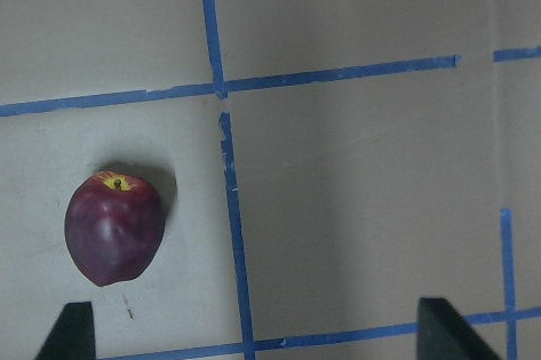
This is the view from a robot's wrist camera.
Q1. How far from the tips of my gripper is the dark maroon apple at (x=114, y=218) in metres? Number only.
A1. 0.253

